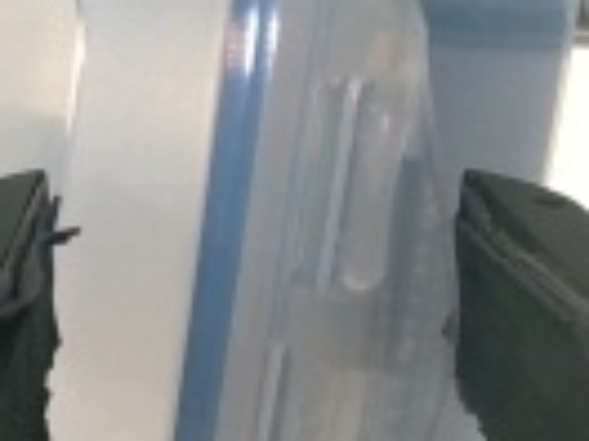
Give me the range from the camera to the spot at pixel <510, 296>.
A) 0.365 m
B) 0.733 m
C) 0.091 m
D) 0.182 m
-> C)
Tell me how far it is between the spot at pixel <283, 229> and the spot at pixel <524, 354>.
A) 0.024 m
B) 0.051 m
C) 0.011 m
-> A)
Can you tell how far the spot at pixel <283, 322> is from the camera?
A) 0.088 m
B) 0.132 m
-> A)
